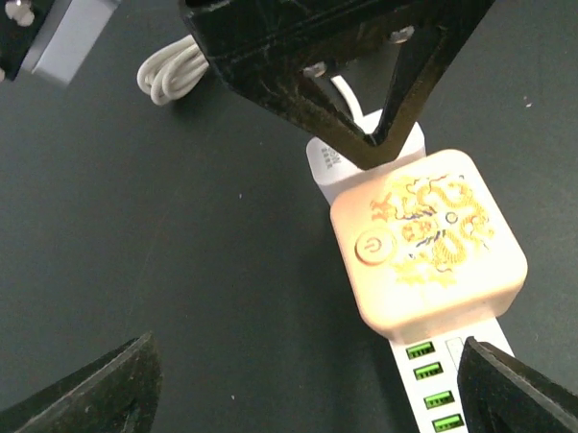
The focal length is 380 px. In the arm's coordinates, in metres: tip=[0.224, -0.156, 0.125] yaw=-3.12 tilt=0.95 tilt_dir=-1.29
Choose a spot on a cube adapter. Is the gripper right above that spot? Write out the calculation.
Cube adapter: at (428, 245)
Going straight down, the gripper lands at: (388, 392)
Error right in the image ≈ 0.032 m
Error up in the image ≈ 0.040 m
Image right, in the arm's axes = (cos(yaw), sin(yaw)) = (cos(-3.12), sin(-3.12)) = (-1.000, -0.022)
Image up, in the arm's axes = (-sin(yaw), cos(yaw)) = (0.022, -1.000)
Move = error right × image right + error up × image up = 0.032 × (-1.000, -0.022) + 0.040 × (0.022, -1.000) = (-0.031, -0.041) m
Goal = tip + move = (0.224, -0.156) + (-0.031, -0.041) = (0.193, -0.197) m
Length of the move = √((-0.031)² + (-0.041)²) = 0.051 m
Lined up (within 0.02 m)? 0.051 ≥ 0.02, so no
